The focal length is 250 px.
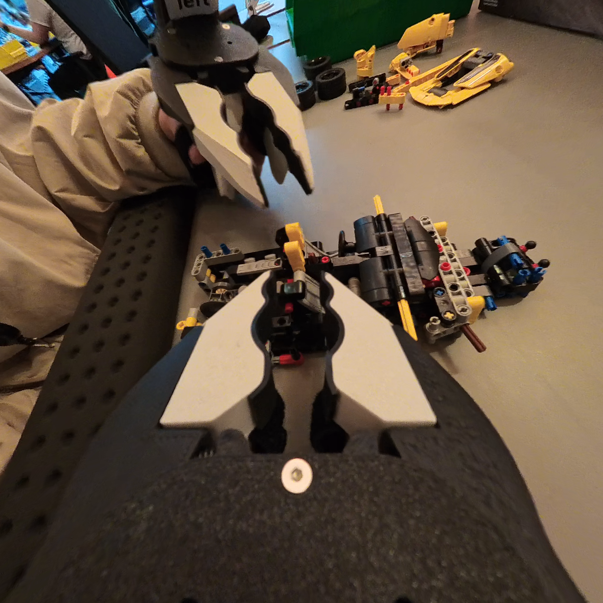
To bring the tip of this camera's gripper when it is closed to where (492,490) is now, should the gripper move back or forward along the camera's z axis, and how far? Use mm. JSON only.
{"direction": "back", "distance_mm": 101}

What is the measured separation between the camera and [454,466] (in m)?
0.054

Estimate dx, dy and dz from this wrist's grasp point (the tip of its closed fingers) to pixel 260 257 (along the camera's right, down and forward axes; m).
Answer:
(-0.030, -0.018, 0.037)

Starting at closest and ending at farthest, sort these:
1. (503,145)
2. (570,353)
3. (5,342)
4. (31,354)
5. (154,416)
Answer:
(154,416) < (570,353) < (5,342) < (503,145) < (31,354)

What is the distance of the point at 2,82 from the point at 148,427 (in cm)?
42.5

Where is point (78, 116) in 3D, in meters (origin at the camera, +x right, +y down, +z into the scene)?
(-0.233, -0.194, 0.264)

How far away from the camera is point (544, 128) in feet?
0.776

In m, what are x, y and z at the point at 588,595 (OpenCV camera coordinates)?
(0.111, 0.114, 0.098)

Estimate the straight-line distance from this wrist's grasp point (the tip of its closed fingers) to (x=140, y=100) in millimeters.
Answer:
278

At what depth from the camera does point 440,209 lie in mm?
217

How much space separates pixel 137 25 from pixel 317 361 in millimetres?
4567

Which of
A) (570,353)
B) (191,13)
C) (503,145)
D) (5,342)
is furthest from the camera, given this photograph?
(503,145)

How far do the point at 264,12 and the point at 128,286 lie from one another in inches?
40.61

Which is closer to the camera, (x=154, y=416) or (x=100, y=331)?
(x=154, y=416)

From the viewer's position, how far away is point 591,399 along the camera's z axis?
12.8 cm

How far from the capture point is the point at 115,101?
0.252 m

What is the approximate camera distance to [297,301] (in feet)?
0.495

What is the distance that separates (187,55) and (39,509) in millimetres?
299

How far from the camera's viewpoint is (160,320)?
0.688 ft

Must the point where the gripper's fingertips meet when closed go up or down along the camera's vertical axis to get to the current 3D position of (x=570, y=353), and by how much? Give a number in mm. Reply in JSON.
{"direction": "down", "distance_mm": 44}

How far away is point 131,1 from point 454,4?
14.881 feet

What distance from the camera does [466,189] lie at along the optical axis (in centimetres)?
22.1

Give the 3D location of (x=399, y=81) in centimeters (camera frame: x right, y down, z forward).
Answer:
(13.4, -30.0, 34.5)

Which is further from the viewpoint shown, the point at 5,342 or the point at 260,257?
the point at 5,342

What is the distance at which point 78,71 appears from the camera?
88.05 inches

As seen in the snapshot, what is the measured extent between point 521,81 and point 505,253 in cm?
28.1

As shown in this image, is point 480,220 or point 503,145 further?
point 503,145
